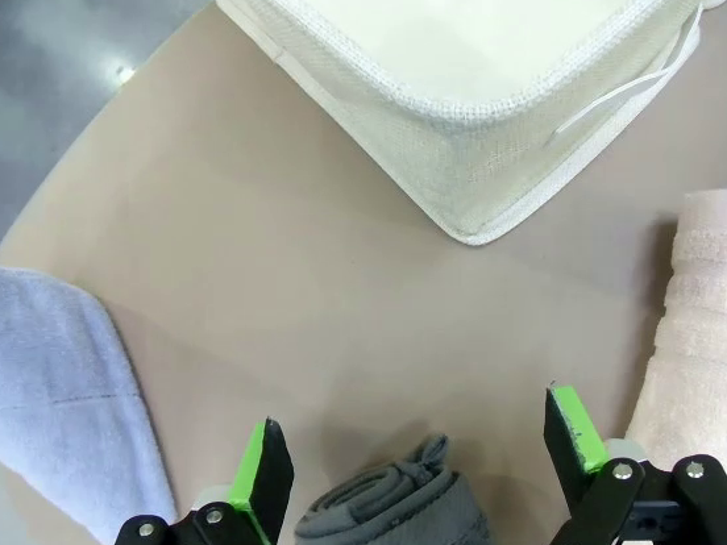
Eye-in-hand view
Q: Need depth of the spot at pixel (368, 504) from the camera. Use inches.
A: 7.4 inches
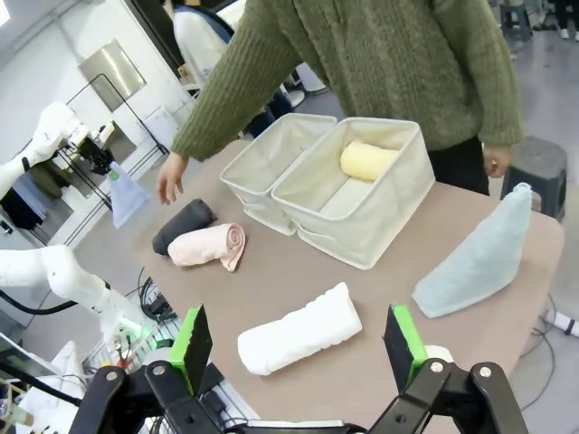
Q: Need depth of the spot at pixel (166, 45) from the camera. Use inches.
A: 149.2 inches
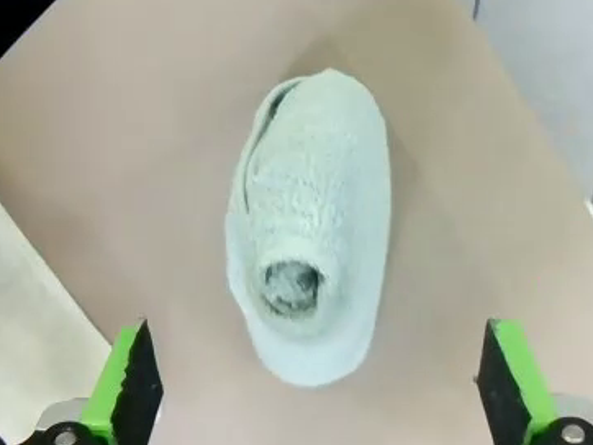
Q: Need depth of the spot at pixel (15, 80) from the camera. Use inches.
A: 13.4 inches
